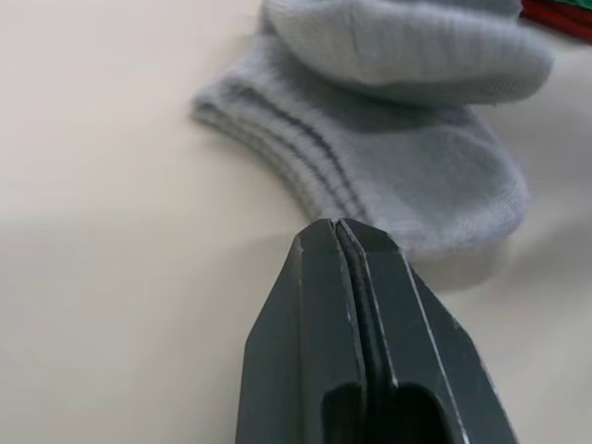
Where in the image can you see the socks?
(405, 88)

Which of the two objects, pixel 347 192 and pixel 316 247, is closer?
pixel 316 247

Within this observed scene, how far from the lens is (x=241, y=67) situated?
0.13 meters

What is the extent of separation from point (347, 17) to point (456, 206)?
0.05 meters

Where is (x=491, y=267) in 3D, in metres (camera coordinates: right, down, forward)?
(0.053, 0.012, 0.133)

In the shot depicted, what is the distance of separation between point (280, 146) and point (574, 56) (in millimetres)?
270

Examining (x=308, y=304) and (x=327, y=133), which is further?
(x=327, y=133)

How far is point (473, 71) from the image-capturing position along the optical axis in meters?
0.13

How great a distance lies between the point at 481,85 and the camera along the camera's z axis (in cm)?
13.3

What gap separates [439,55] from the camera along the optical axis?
12.1 cm

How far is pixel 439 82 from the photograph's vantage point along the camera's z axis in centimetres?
12.8

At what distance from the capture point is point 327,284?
68 mm

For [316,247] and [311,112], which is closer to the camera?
[316,247]

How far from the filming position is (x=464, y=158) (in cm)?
13.1

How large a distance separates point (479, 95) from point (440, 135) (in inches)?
0.71

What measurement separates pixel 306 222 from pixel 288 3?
6.0cm

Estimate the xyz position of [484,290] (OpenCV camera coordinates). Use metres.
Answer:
(0.049, 0.018, 0.128)

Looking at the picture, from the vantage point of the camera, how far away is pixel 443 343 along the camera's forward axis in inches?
2.49
